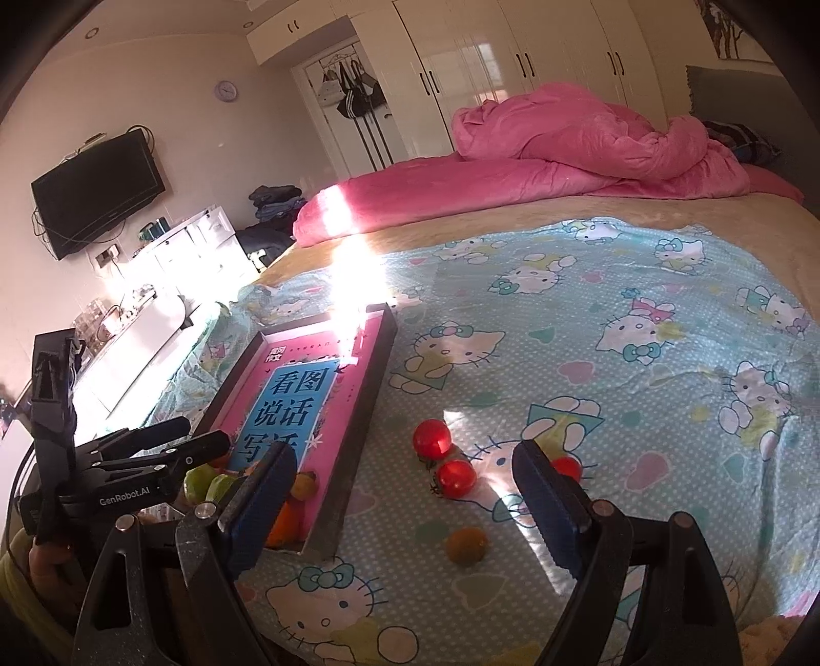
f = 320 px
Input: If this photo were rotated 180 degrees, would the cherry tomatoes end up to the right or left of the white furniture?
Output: Left
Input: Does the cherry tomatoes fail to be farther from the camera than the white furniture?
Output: Yes
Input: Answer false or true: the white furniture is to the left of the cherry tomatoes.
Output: True
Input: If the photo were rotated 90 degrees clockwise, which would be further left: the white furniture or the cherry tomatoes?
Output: The cherry tomatoes
